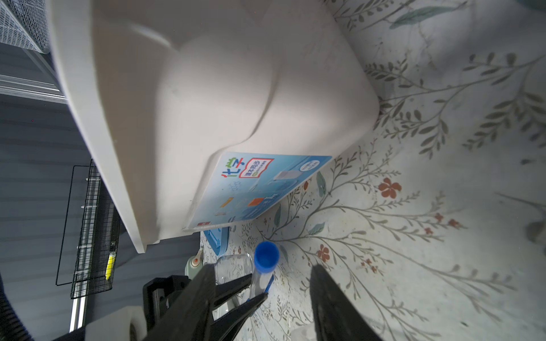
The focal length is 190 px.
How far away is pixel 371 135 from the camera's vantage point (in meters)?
0.153

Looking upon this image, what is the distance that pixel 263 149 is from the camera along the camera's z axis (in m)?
0.127

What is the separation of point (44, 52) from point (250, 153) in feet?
1.582

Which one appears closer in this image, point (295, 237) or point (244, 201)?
point (244, 201)

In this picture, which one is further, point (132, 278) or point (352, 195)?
point (132, 278)

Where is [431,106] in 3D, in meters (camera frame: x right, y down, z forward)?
(0.105, -0.035, 0.119)

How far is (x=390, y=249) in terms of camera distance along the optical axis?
13.6 cm

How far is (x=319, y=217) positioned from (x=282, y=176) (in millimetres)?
63

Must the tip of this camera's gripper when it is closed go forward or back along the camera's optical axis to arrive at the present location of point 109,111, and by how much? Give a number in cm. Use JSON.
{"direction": "back", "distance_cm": 3.3}

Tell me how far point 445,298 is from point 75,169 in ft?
3.120

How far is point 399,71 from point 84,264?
929 mm

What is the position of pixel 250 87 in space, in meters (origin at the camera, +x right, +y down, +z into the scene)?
(-0.006, -0.032, 0.084)

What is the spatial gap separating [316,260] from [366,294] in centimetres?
5.5

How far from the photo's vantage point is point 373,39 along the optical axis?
0.510 ft

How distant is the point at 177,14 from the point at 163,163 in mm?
70

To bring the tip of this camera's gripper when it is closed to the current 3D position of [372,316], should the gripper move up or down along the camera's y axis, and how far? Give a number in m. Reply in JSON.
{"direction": "down", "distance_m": 0.056}

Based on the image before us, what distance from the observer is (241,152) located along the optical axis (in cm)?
12.3

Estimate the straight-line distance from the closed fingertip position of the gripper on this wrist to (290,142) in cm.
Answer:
7.5

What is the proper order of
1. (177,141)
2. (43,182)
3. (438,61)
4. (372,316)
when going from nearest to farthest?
(177,141) → (438,61) → (372,316) → (43,182)

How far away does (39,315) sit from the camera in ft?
1.918

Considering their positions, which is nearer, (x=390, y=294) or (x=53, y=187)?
(x=390, y=294)

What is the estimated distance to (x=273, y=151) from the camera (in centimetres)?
13.2

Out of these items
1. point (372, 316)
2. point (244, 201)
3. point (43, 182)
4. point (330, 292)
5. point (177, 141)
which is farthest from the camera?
point (43, 182)

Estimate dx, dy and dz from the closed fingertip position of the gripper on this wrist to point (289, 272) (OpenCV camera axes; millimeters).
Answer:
(34, 74, 146)

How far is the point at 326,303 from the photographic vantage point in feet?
0.250

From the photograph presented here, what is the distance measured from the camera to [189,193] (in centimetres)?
15.2

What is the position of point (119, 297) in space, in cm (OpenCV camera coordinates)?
(-51.3, 44.1, 68.5)
